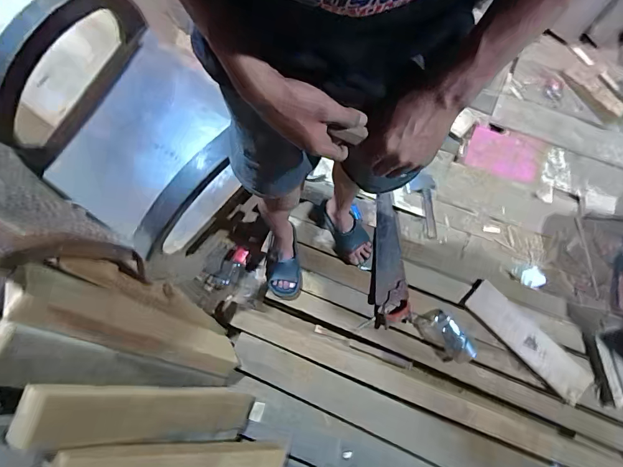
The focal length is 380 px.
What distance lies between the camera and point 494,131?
1.61 meters

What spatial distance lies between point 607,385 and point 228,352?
1261 millimetres

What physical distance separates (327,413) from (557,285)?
37.89 inches

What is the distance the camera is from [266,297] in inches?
53.07

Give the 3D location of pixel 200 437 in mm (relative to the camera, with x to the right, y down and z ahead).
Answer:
(-320, 598, 1110)

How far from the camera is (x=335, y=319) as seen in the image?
4.139ft

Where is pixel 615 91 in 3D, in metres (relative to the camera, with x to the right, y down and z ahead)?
(1.307, -0.606, 1.605)

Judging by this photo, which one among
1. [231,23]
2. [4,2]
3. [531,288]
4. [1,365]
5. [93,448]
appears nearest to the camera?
[231,23]

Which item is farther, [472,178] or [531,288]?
[472,178]

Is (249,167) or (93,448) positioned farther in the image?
(93,448)

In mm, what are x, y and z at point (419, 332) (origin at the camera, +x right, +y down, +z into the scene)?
(362, 333, 1236)

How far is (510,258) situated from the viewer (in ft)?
4.63

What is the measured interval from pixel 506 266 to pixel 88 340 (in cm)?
135.2

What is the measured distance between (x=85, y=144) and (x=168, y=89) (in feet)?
0.92

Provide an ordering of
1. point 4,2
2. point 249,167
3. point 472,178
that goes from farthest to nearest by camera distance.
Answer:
point 472,178
point 4,2
point 249,167

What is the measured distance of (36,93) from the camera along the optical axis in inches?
46.35

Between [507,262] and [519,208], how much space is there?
244 millimetres

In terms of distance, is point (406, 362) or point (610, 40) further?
point (610, 40)

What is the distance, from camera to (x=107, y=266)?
3.342 feet

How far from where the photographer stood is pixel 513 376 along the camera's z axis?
46.32 inches

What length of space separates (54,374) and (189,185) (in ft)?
1.65

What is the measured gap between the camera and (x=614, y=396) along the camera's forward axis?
3.704ft

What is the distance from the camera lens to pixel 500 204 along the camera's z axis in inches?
58.85
